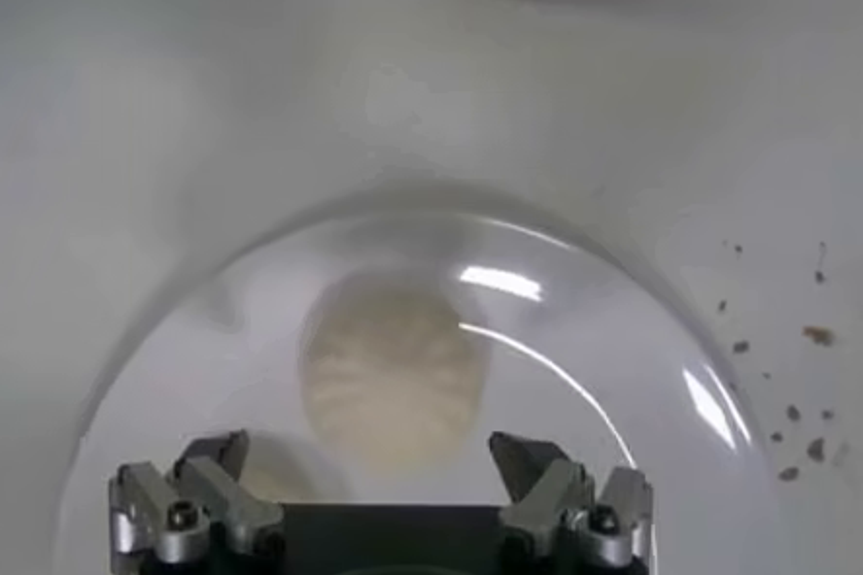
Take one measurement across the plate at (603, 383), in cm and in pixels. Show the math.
True span ≈ 30.0 cm
Opposite edges: (88, 428), (753, 428)
Apparent span = 753 - 88 = 665 px
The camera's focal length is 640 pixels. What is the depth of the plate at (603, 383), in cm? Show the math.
Depth = focal length * true span / apparent span = 640 * 30.0 / 665 = 28.9 cm
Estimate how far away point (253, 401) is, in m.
0.291
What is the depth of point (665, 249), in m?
0.320
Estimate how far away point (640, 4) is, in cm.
33.6
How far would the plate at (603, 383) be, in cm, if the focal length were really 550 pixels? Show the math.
Depth = focal length * true span / apparent span = 550 * 30.0 / 665 = 24.8 cm
